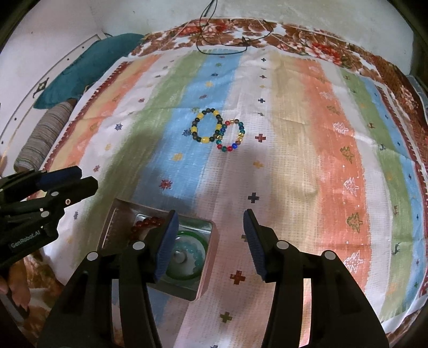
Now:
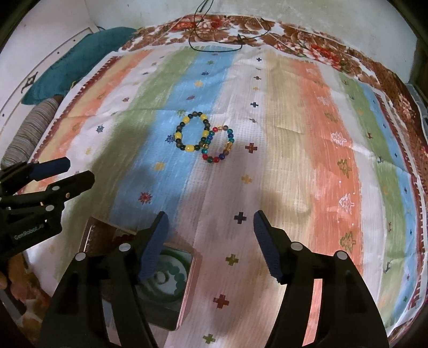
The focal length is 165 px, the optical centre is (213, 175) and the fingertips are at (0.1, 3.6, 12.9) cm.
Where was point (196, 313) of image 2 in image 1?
[213, 289]
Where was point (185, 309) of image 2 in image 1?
[203, 285]
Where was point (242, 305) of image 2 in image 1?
[257, 282]
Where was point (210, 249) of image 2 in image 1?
[226, 227]
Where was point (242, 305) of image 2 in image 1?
[257, 281]
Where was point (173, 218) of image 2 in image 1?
[192, 201]
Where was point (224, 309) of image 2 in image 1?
[240, 285]
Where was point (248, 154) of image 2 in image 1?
[258, 143]
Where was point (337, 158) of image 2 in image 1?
[340, 145]
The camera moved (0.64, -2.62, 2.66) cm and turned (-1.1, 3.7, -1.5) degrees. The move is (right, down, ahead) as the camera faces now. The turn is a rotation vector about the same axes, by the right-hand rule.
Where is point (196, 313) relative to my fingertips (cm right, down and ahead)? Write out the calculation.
Match in image 1: (213, 289)
Lens distortion: too large to triangulate
Depth ≈ 15.3 cm
Right of the camera ≈ -2.2 cm
Down from the camera ≈ 17.4 cm
From the fingertips = (right, down, depth) - fingertips = (-2.2, 17.4, 15.3) - (0.1, 3.6, 12.9) = (-2.3, 13.8, 2.4) cm
Is that point where the fingertips would close? no
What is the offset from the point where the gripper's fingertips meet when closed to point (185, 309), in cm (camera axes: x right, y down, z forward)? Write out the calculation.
Match in image 1: (203, 285)
Lens distortion: too large to triangulate
Depth ≈ 14.8 cm
Right of the camera ≈ -3.4 cm
Down from the camera ≈ 16.1 cm
From the fingertips = (right, down, depth) - fingertips = (-3.4, 16.1, 14.8) - (0.1, 3.6, 12.9) = (-3.5, 12.5, 1.9) cm
Is that point where the fingertips would close? no
